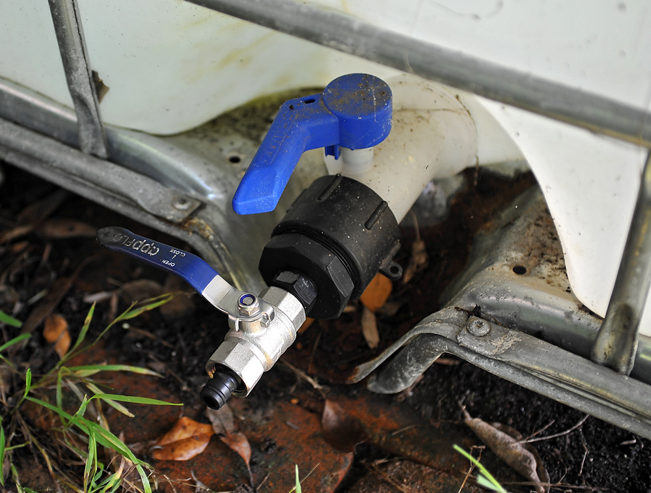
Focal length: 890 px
Euclidean distance the black hose barb nozzle @ (219,389) to the green grass blade @ (109,368) = 12.9 cm
depth gap the white plastic tank outlet @ (426,142) vs the blue ball valve handle @ (241,307) = 9.6 cm
the black hose barb nozzle range from camera = 50.9 cm
depth at the black plastic fitting @ (334,243) = 54.2 cm
pixel (496,176) distance from lens = 67.2 cm
the black plastic fitting @ (334,243) ↔ the valve handle grip @ (314,129) distance = 7.0 cm
point-to-point distance the white plastic tank outlet @ (426,142)–pixel (215,81) = 16.2 cm
